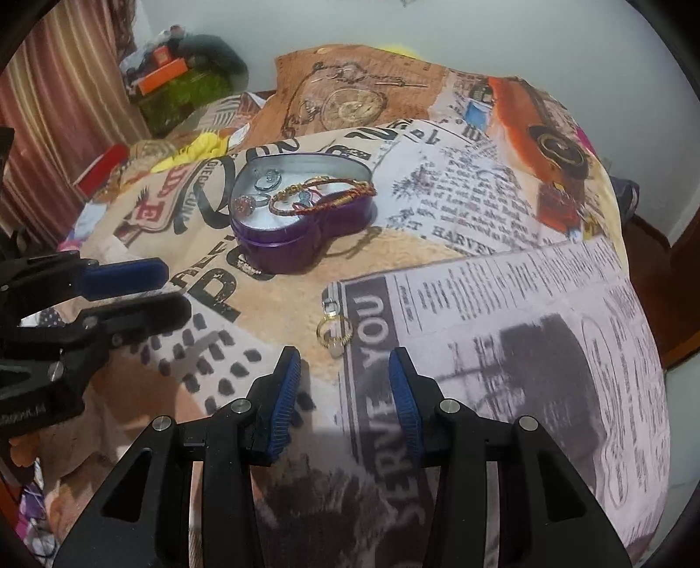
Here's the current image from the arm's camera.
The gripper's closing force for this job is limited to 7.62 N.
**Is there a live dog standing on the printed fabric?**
No, there is no live dog standing on the printed fabric.

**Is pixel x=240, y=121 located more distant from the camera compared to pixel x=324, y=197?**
Yes

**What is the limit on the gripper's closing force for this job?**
7.62 N

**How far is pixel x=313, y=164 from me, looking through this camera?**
Roughly 0.196 metres

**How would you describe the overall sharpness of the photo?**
Somewhat soft

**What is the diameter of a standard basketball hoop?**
A standard basketball hoop has an inside diameter of 18 inches, or about 46 centimetres.

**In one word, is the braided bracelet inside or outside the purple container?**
Inside

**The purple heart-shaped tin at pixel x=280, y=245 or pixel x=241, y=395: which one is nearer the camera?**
Pixel x=241, y=395

